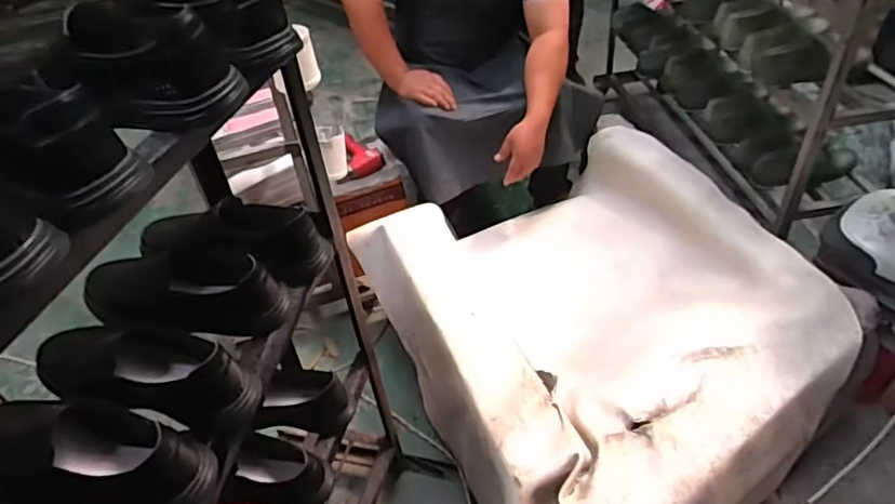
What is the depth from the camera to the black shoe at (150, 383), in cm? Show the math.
Edges: (39, 346), (260, 401)
True span across the line of sight ≈ 26.1 cm
Span in the image = sqrt((260 - 39)^2 + (401 - 346)^2) = 228 px
Focal length ≈ 610 px
Depth = focal length * true span / span in the image = 610 * 26.1 / 228 = 69.8 cm
